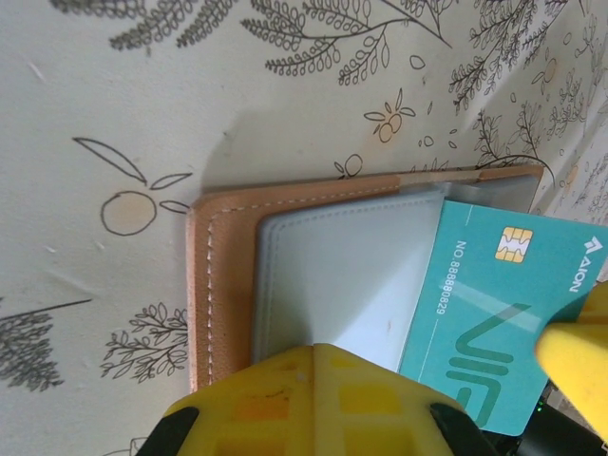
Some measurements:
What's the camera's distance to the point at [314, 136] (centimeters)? 8.0 centimeters
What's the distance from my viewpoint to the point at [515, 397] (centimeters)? 13.3 centimeters
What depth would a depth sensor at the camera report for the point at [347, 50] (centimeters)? 7.7 centimeters
